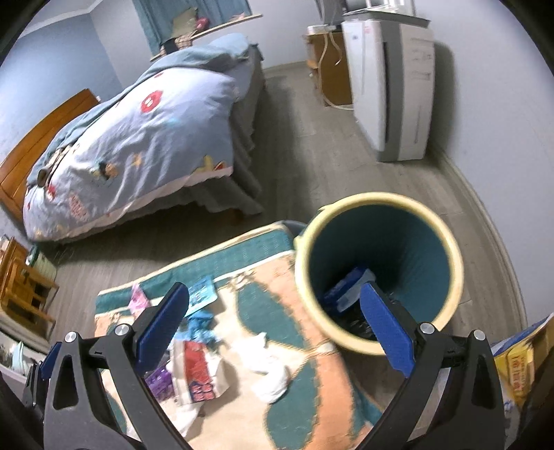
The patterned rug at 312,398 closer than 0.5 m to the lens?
Yes.
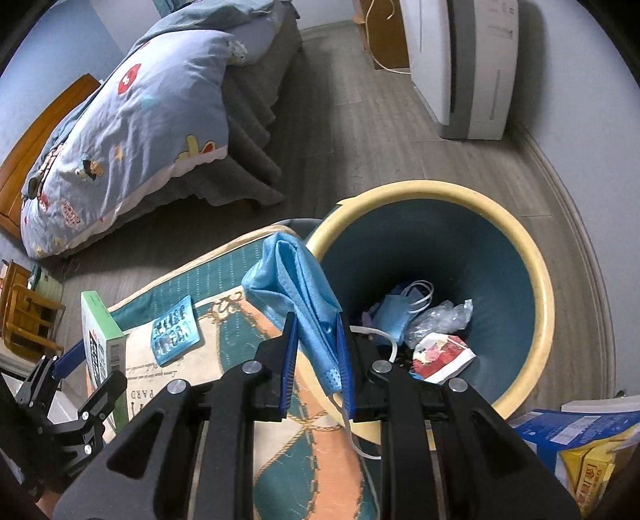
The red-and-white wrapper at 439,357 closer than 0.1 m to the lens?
No.
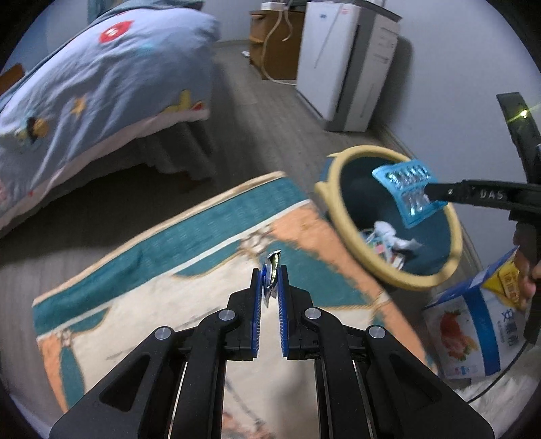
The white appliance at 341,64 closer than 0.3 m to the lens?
No.
